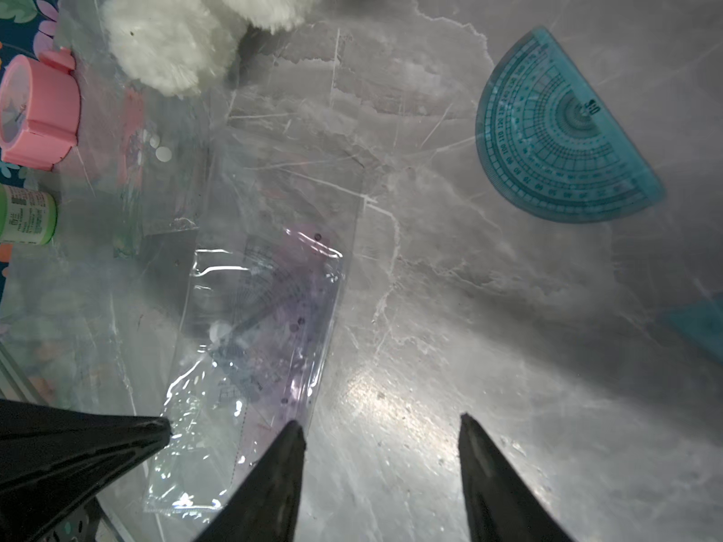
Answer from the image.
the teal protractor at pixel (568, 136) depth value = 14.3 cm.
the point at (413, 96) depth value = 18.1 cm.
the point at (497, 146) depth value = 15.8 cm.
the point at (197, 266) depth value = 26.8 cm.
